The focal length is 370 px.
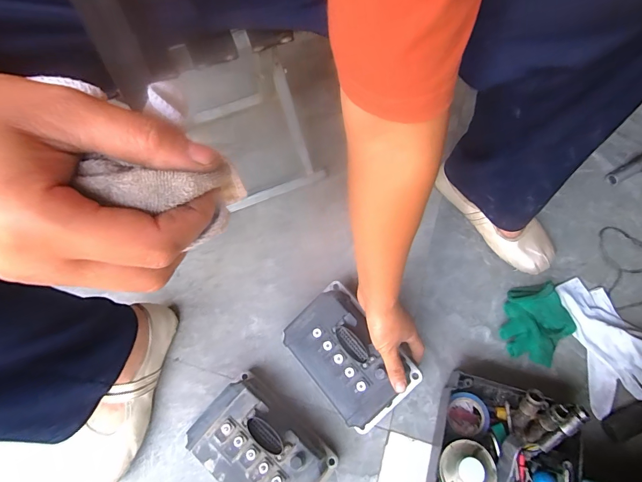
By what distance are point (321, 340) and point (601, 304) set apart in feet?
1.464

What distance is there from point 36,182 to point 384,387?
16.98 inches

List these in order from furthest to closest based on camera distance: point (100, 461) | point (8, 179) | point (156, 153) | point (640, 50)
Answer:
point (100, 461) > point (640, 50) > point (156, 153) > point (8, 179)

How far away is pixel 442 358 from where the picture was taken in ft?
1.817

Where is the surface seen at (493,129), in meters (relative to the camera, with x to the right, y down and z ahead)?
(0.205, -0.131, 0.420)

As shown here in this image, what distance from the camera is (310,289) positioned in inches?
24.72

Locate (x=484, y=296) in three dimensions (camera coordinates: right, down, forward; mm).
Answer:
(275, 93, 597)

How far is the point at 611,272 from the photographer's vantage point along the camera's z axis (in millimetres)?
572

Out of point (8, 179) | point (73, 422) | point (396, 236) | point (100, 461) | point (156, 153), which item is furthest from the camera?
point (100, 461)

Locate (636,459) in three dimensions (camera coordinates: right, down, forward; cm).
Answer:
(41.2, 28.5, 44.8)

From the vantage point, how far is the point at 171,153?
0.548 ft

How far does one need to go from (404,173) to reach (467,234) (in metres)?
0.406

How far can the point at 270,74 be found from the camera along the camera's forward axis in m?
0.583

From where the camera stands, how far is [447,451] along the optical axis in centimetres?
44.2

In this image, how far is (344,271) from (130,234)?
1.639ft

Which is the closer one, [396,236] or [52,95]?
[52,95]

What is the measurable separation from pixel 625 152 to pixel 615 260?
24.7 centimetres

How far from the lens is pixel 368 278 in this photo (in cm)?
42.1

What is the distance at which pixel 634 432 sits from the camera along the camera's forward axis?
0.453 meters

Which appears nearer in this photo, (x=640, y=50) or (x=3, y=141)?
(x=3, y=141)

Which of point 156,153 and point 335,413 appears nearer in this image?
point 156,153

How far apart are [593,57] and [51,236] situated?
34.5 centimetres

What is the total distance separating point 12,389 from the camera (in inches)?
14.59
